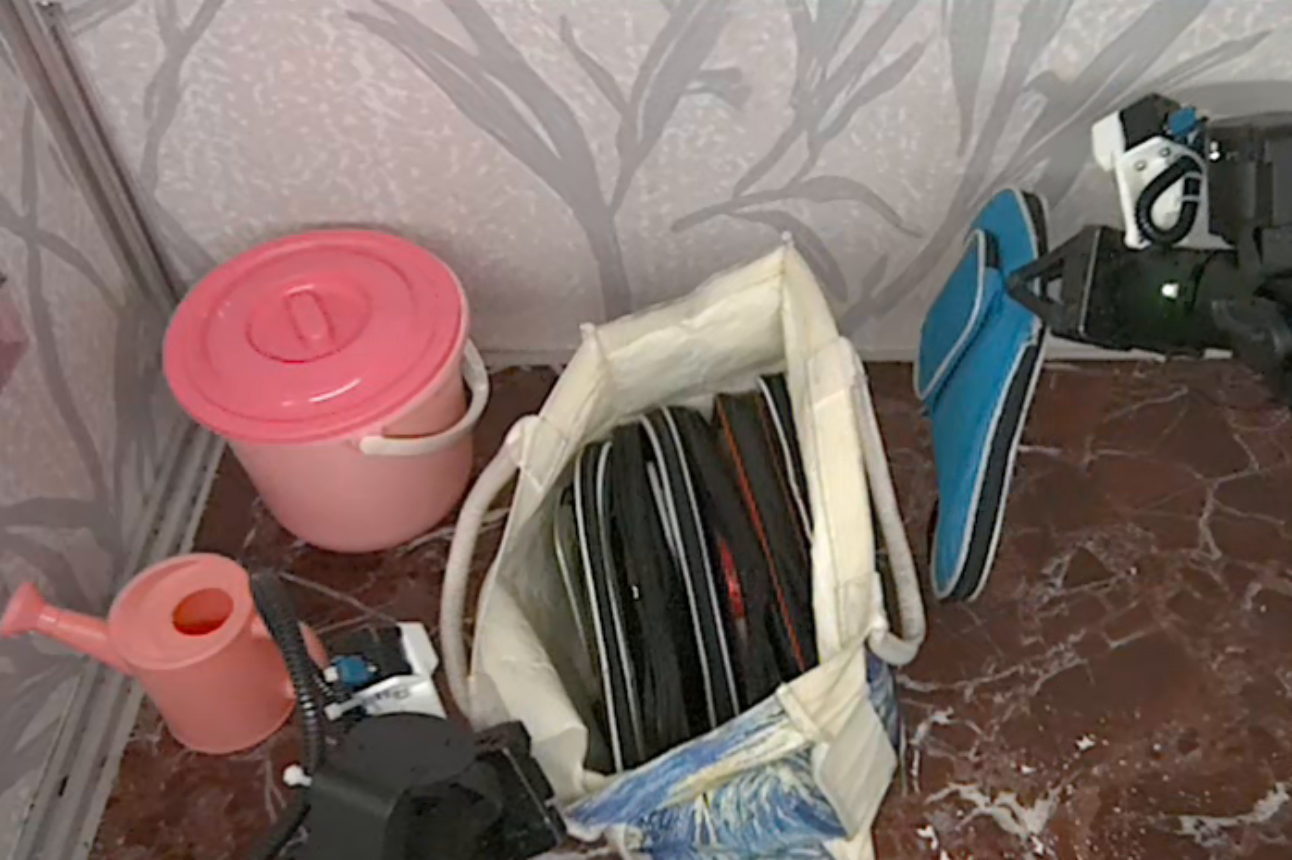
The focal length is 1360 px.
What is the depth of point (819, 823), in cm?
86.4
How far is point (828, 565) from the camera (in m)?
0.82
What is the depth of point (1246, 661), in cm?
103.5
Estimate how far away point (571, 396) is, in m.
0.87
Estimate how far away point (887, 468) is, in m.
0.92
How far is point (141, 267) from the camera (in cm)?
114.2
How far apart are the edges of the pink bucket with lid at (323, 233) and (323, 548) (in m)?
0.25
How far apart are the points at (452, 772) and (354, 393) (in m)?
0.44
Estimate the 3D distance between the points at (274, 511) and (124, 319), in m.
0.24
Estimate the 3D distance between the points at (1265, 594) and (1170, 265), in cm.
40.9
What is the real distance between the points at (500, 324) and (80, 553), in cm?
39.2
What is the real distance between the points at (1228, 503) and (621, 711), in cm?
56.8
